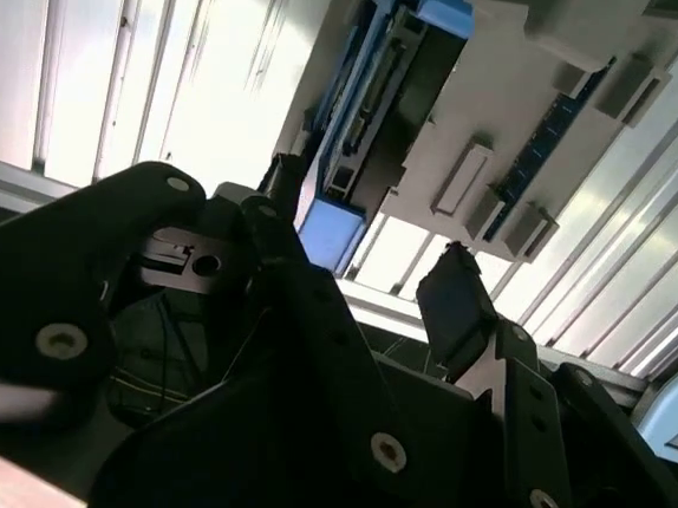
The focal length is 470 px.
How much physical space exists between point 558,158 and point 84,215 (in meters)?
0.319

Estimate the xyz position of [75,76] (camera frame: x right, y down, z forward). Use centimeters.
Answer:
(-16.6, -11.2, 29.2)

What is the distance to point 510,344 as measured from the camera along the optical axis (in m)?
0.112

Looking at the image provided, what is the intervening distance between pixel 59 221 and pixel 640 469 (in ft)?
0.381

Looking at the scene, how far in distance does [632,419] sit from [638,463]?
0.448 meters

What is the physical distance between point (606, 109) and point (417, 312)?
207mm

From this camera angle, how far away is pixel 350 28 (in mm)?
278

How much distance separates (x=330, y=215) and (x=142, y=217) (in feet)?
0.297

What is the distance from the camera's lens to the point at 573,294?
0.398 meters

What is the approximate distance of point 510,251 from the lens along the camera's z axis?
0.345 metres

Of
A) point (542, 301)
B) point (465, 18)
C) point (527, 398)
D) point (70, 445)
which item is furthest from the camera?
point (542, 301)

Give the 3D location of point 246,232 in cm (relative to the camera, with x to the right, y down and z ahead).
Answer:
(-2.1, -0.5, 10.6)

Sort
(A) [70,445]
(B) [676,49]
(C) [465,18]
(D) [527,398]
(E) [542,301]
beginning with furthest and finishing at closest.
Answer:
(E) [542,301] > (B) [676,49] > (C) [465,18] > (D) [527,398] > (A) [70,445]

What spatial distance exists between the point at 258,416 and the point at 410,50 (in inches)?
4.78

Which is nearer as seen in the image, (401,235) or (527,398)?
(527,398)

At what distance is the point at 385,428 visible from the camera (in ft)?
0.218

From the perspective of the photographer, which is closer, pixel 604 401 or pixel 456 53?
pixel 604 401

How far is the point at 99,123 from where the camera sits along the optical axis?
0.308 meters

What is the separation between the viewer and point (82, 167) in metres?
0.324

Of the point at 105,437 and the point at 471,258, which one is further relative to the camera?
the point at 471,258

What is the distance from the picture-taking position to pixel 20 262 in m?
0.067

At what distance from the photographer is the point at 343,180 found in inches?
6.62

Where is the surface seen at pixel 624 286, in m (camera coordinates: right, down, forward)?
(0.242, 0.028, 0.394)
